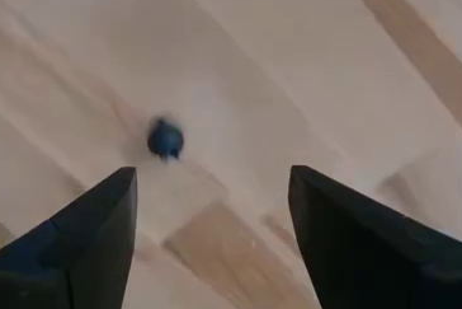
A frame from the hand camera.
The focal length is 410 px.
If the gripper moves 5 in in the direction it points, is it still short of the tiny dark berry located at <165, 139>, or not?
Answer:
No
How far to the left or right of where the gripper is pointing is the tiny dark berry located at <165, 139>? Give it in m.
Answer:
Probably 0.016 m to the left.
